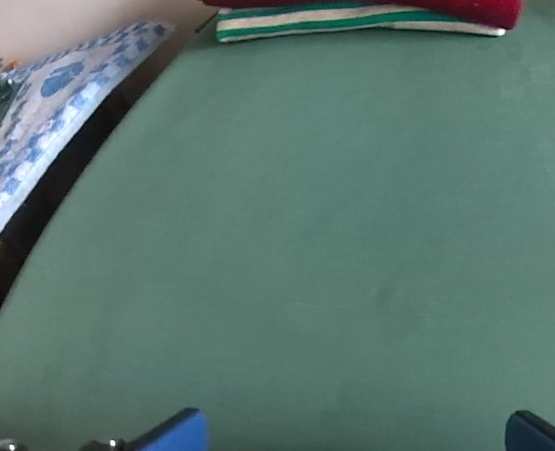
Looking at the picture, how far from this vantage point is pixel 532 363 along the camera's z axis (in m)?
0.164

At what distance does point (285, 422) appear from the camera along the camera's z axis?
17.8cm

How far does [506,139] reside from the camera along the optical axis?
25.6 centimetres

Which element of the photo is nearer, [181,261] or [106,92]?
[181,261]

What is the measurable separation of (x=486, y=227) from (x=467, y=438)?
0.109 meters

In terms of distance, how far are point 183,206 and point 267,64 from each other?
16.9 cm

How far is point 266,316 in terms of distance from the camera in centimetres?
21.6

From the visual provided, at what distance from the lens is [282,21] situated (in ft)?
1.325

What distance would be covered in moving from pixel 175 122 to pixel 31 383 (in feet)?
0.718

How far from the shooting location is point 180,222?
27.7 cm

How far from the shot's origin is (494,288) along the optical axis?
0.192 metres

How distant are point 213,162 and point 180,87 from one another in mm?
133

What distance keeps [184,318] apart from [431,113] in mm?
198

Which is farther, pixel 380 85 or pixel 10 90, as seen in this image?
pixel 10 90

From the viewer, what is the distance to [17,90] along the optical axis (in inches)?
24.25

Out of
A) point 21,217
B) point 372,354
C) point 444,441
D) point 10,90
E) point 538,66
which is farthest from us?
point 10,90

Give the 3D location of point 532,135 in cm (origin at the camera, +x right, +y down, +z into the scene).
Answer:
(15.4, -6.1, 25.3)

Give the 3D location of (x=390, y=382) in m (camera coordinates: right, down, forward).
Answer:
(0.046, 0.064, 0.177)

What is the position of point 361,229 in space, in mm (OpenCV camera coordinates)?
(43, 2, 236)

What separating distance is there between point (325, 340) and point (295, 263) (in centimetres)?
4.7

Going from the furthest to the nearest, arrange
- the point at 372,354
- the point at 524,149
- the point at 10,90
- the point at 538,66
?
the point at 10,90 > the point at 538,66 > the point at 524,149 > the point at 372,354

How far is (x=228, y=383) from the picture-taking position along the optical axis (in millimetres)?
198

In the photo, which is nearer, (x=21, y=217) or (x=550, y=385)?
(x=550, y=385)
